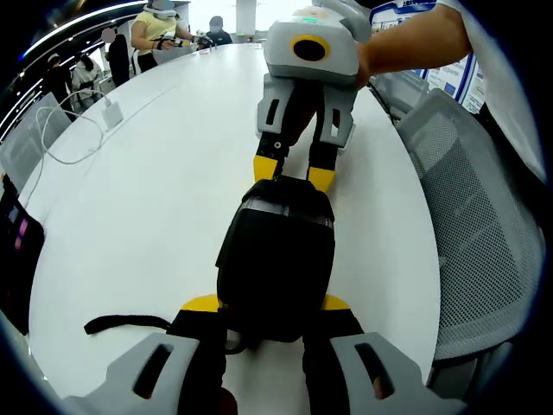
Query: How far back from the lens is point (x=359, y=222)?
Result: It's roughly 17.1cm from the lens.
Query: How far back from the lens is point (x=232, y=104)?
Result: It's roughly 29.9cm from the lens.
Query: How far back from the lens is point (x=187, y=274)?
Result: It's roughly 13.4cm from the lens.
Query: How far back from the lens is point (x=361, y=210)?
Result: It's roughly 17.9cm from the lens.
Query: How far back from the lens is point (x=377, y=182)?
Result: It's roughly 20.5cm from the lens.
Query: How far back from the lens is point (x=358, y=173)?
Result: It's roughly 21.1cm from the lens.
